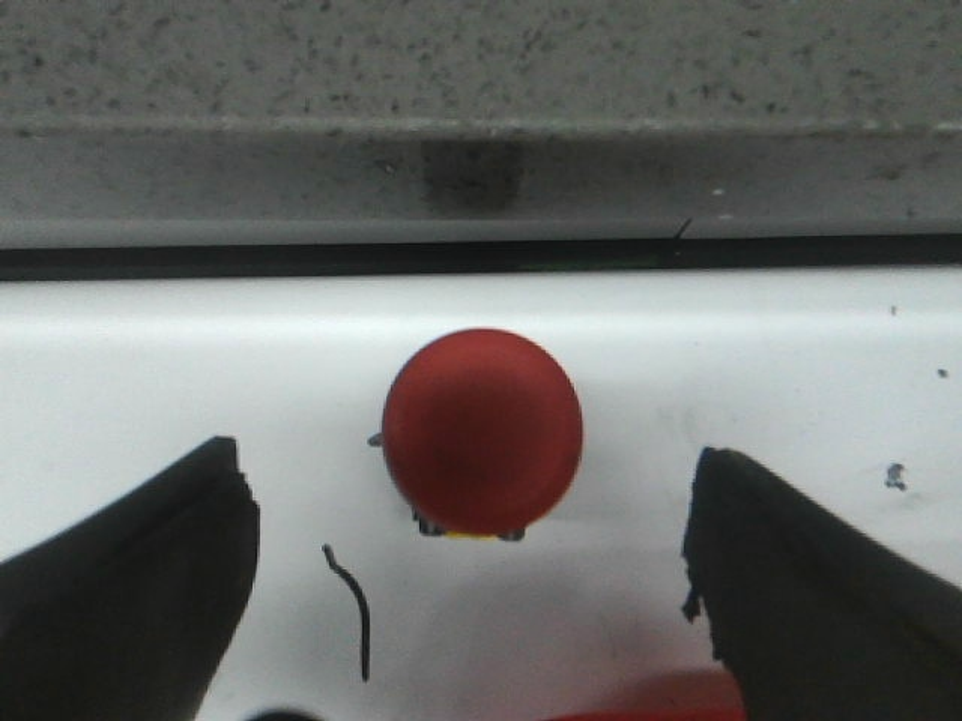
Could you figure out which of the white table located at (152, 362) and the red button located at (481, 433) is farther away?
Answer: white table
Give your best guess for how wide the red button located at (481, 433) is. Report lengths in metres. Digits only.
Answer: 0.039
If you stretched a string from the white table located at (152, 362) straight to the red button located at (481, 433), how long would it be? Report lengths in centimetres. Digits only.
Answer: 12.3
